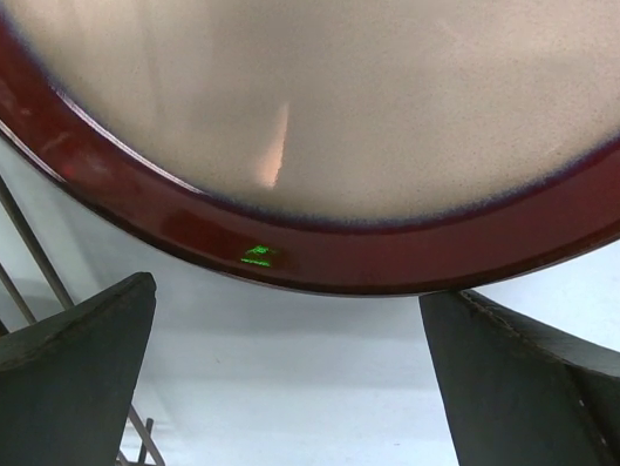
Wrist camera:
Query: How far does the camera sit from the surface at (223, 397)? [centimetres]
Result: The camera sees the surface at (223, 397) at a depth of 21.8 centimetres.
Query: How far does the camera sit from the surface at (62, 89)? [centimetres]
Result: The camera sees the surface at (62, 89) at a depth of 12.4 centimetres.
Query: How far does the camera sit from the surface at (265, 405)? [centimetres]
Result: The camera sees the surface at (265, 405) at a depth of 21.6 centimetres.
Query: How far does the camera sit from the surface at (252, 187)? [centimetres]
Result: The camera sees the surface at (252, 187) at a depth of 13.6 centimetres.
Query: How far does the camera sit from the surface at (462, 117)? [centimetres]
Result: The camera sees the surface at (462, 117) at a depth of 12.3 centimetres.
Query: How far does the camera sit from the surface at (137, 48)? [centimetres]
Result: The camera sees the surface at (137, 48) at a depth of 11.7 centimetres.
